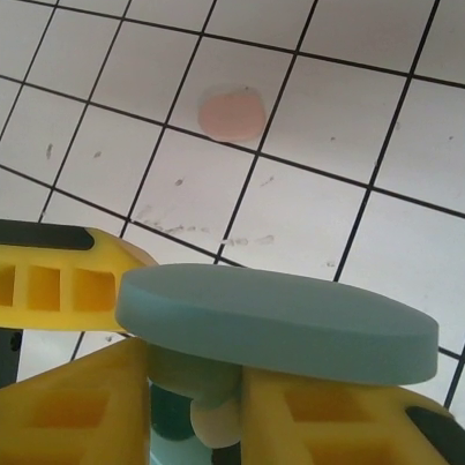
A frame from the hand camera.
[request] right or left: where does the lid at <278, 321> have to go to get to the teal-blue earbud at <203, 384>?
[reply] Left
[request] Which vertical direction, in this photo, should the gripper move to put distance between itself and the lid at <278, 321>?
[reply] Down
